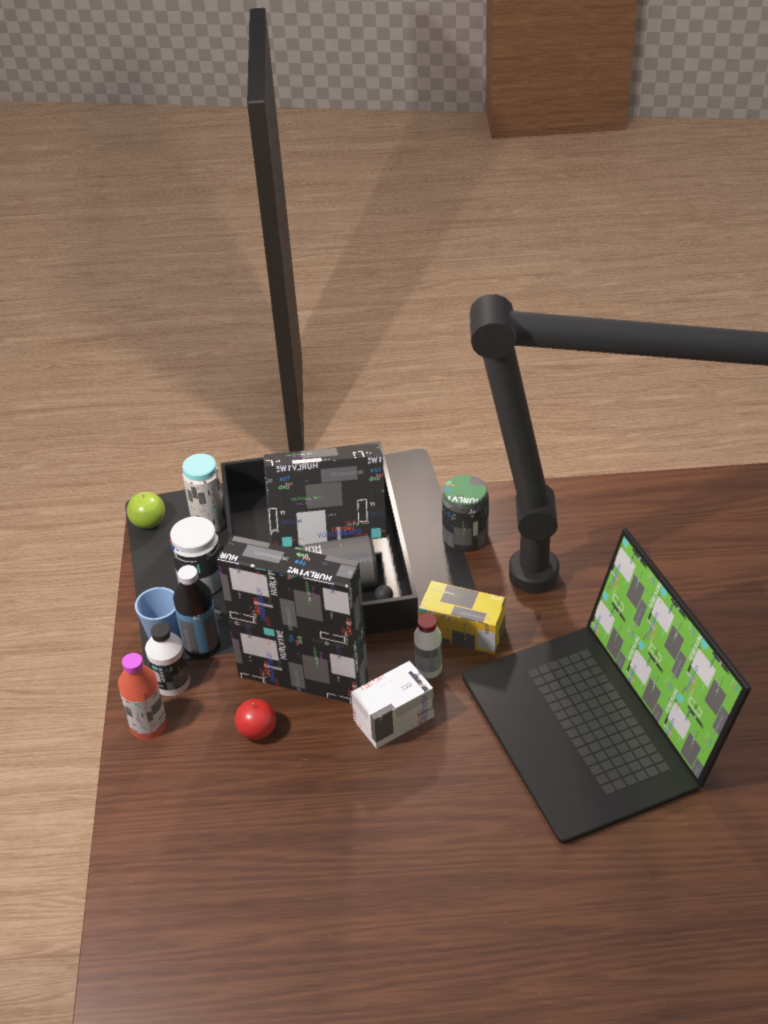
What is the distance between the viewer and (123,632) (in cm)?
243.0

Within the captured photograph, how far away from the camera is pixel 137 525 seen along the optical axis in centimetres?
258.4

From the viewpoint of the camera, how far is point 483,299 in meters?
2.10

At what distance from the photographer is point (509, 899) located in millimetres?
2033

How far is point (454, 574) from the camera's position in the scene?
8.179 feet

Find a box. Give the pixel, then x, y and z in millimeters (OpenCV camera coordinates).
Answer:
(325, 495), at (-100, -28, 2437)

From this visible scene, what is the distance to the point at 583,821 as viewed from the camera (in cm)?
210.7

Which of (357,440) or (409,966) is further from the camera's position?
(357,440)

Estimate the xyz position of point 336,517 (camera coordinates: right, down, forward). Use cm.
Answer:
(-8.2, 1.0, 245.6)

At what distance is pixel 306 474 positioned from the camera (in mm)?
2417

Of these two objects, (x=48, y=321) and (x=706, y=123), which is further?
(x=706, y=123)

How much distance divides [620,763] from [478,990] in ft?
1.41

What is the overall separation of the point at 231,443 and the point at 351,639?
1810 millimetres

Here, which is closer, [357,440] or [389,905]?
[389,905]

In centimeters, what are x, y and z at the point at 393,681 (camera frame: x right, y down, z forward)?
(1.5, 26.7, 223.2)

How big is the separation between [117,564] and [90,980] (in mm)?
1727

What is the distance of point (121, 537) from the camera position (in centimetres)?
366.6

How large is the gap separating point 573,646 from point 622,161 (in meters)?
2.95
